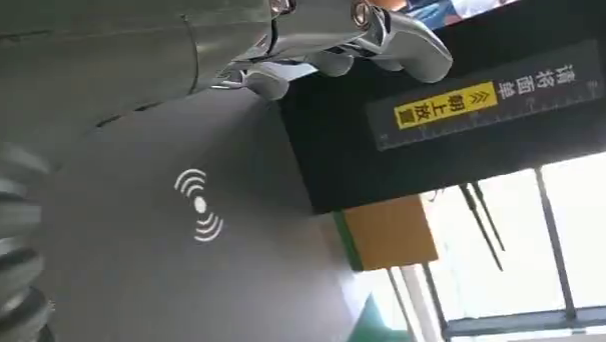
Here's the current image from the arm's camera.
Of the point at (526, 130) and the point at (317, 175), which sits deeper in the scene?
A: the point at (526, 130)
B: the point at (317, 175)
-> B
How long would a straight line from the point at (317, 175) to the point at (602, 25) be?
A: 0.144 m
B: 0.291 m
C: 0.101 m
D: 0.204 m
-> B
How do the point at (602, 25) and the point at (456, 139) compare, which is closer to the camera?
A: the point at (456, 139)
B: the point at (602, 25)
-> B
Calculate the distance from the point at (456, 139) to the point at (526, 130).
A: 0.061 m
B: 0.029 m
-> A
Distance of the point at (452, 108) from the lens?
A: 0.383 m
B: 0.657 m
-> A
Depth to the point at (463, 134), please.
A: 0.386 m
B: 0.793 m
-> A
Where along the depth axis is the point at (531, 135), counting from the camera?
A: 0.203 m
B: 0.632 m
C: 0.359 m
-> C
